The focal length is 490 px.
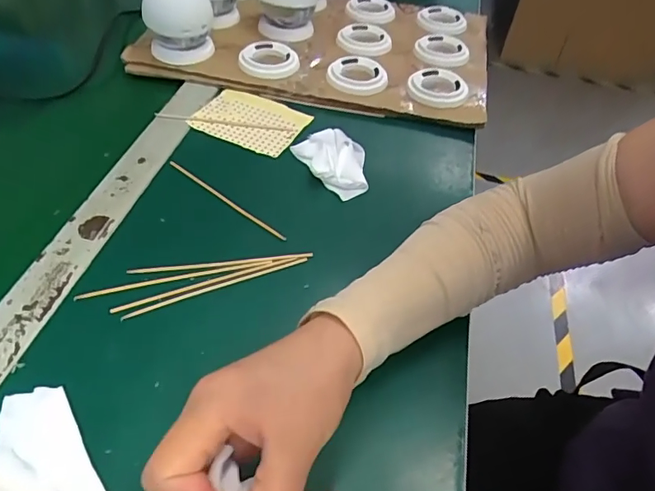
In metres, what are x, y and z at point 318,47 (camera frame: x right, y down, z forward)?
(-0.014, -0.286, 0.710)

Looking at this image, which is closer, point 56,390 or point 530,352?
point 56,390

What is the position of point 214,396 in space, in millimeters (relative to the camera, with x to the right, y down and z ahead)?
(-47, 63, 206)

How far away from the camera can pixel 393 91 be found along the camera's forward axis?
60.4cm

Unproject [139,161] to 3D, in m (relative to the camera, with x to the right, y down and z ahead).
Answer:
(-0.184, -0.082, 0.481)

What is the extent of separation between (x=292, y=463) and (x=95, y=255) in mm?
269

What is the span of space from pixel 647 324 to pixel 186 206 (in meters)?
1.288

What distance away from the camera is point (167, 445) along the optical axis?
0.200 m

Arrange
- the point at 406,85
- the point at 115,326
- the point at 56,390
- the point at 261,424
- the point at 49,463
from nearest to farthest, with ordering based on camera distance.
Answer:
the point at 261,424 < the point at 49,463 < the point at 56,390 < the point at 115,326 < the point at 406,85

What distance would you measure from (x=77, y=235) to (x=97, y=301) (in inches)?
3.04

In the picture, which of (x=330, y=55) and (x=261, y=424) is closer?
(x=261, y=424)

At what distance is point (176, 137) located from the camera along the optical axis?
52.2 cm

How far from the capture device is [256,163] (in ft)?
1.632

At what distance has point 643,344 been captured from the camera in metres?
1.266

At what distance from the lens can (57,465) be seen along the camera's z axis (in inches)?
11.14

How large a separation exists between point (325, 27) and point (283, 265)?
46.4 centimetres

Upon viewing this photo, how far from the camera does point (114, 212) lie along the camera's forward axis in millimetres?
431

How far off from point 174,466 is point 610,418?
1.356ft

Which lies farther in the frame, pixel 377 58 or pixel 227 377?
pixel 377 58

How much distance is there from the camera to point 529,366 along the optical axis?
53.02 inches

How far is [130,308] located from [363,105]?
35.7 cm

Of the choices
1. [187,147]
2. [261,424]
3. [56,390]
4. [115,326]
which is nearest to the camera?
[261,424]

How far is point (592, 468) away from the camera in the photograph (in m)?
0.391
